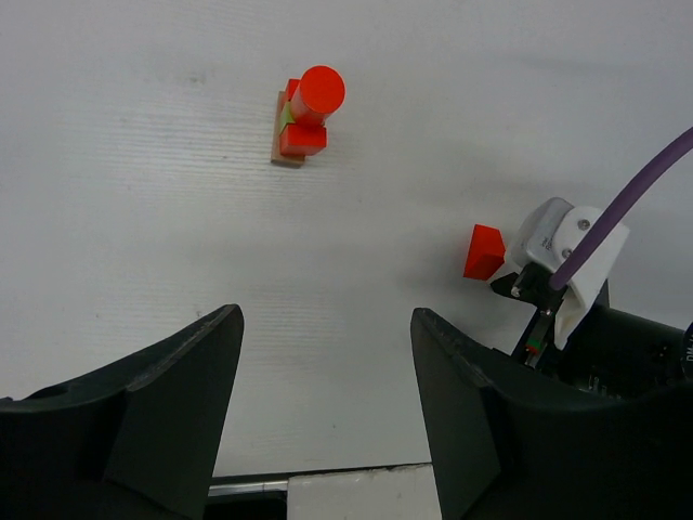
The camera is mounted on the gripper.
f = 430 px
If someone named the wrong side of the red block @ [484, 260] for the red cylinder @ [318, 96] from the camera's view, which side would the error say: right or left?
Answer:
Right.
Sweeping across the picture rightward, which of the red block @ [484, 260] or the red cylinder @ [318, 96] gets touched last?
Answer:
The red block.
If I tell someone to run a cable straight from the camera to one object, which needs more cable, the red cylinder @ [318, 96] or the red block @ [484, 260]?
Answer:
The red block.
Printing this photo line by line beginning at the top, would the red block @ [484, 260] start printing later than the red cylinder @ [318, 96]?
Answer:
Yes.
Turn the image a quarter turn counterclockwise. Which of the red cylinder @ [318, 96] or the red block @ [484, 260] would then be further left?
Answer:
The red cylinder.
